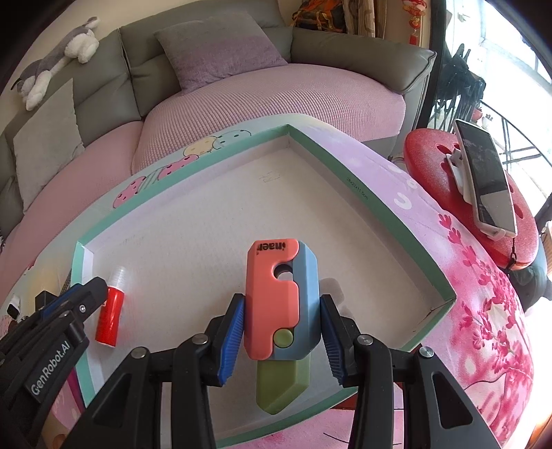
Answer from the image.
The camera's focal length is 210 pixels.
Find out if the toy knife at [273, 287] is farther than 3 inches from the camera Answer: Yes
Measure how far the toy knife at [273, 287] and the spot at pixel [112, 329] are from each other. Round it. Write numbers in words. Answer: Six inches
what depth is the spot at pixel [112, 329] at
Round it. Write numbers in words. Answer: Five inches
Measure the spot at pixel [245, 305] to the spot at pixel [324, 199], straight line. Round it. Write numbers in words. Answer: Five inches
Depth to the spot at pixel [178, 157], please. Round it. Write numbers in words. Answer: Eleven inches
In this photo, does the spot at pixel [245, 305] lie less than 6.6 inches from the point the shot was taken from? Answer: Yes
